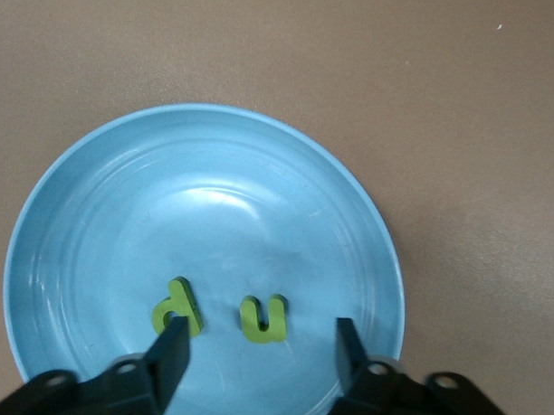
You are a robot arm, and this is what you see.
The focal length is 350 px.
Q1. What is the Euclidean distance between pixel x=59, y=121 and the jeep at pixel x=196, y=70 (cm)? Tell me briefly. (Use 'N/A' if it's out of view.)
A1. N/A

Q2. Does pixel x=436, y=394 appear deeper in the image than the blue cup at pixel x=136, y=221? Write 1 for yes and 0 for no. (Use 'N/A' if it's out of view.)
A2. N/A

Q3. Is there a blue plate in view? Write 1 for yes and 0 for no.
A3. 1

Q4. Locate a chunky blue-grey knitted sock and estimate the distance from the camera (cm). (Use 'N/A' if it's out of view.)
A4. N/A

